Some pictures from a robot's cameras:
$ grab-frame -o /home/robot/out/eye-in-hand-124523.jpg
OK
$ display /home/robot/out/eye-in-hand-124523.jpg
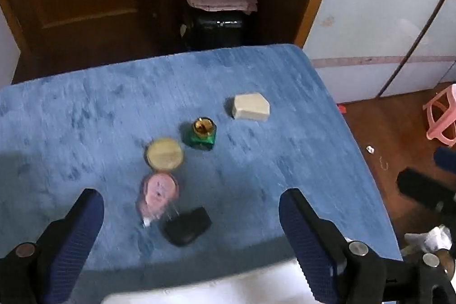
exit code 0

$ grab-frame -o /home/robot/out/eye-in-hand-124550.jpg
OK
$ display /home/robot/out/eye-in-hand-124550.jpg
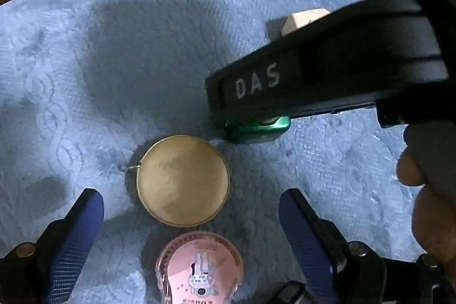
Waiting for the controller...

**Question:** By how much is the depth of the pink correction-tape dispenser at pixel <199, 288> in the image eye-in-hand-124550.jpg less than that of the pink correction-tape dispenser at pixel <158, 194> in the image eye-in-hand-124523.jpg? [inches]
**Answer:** 9.0 inches.

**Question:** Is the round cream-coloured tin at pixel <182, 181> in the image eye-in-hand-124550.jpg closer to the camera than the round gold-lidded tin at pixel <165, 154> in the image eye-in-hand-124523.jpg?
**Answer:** Yep.

